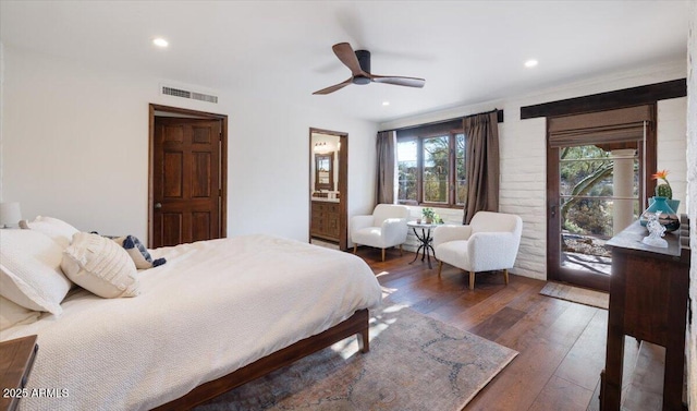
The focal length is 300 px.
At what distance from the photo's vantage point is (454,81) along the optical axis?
3443 millimetres

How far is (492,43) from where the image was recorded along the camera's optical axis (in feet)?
8.29

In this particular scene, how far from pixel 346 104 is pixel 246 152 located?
1.61 m

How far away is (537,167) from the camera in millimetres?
3812

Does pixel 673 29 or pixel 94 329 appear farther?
pixel 673 29

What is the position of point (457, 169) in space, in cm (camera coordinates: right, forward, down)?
(173, 473, -57)

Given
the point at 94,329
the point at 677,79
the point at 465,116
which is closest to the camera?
the point at 94,329

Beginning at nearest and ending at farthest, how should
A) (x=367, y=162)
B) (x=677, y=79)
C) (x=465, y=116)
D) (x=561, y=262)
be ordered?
(x=677, y=79) → (x=561, y=262) → (x=465, y=116) → (x=367, y=162)

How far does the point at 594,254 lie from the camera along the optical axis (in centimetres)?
354

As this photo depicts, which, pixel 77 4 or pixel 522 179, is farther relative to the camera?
pixel 522 179

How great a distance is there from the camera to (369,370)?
1.93m

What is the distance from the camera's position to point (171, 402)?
1307 mm

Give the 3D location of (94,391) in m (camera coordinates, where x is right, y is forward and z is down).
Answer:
(-0.93, 1.09, 0.68)

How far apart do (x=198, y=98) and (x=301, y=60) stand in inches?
61.9

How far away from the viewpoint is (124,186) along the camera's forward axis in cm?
324

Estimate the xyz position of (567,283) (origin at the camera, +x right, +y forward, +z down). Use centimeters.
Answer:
(267, 363, 95)

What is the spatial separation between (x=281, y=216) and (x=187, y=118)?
1776 mm

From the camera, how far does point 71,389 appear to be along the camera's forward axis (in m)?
1.06

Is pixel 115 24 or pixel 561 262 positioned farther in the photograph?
pixel 561 262

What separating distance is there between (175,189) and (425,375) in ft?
11.5

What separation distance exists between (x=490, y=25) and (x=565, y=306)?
270 cm

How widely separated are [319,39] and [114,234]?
9.52 feet

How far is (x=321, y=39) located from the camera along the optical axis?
2.47 meters
